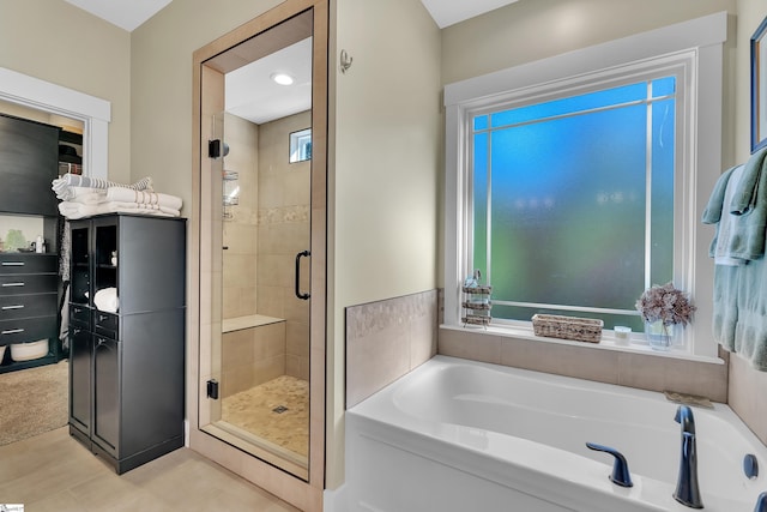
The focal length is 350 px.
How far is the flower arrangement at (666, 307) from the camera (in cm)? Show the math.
Edges: (635, 306), (696, 306)
Physical span ≈ 30.3 cm
Span in pixels = 696 − 635 = 61 px
Distance = focal length × physical span / span in pixels = 350 × 30.3 / 61 = 173.9 cm
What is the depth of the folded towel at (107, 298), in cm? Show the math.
Edges: (111, 287), (111, 313)
Physical span ≈ 14.7 cm
Span in pixels = 313 − 287 = 26 px
Distance = focal length × physical span / span in pixels = 350 × 14.7 / 26 = 197.9 cm
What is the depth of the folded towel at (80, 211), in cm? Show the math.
Edges: (58, 209), (96, 212)
Physical span ≈ 22.4 cm
Span in pixels = √((96 − 58)² + (212 − 209)²) = 38 px
Distance = focal length × physical span / span in pixels = 350 × 22.4 / 38 = 206.3 cm
